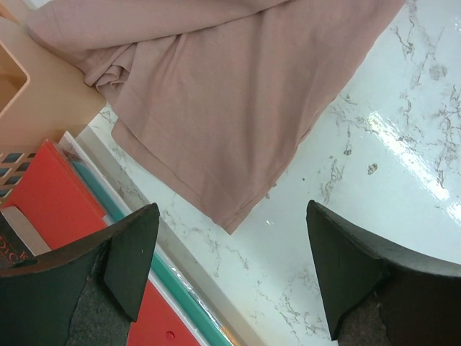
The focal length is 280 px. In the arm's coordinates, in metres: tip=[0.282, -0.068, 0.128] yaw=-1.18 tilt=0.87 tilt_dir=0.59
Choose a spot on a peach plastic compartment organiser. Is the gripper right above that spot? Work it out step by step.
Peach plastic compartment organiser: at (47, 101)
Going straight down, the gripper lands at: (261, 191)
Gap right in the picture ~ -0.165 m
Gap up in the picture ~ 0.075 m
Picture right, in the arm's axes = (cos(yaw), sin(yaw)) = (cos(-1.18), sin(-1.18)) = (0.381, -0.925)
Picture up, in the arm's axes = (-sin(yaw), cos(yaw)) = (0.925, 0.381)
Move = gap right * picture right + gap up * picture up = -0.165 * (0.381, -0.925) + 0.075 * (0.925, 0.381) = (0.007, 0.181) m
Target = tip + move = (0.282, -0.068) + (0.007, 0.181) = (0.289, 0.113) m
Length of the move = sqrt(0.007**2 + 0.181**2) = 0.181 m
Lined up (within 0.02 m)? 0.181 >= 0.02, so no
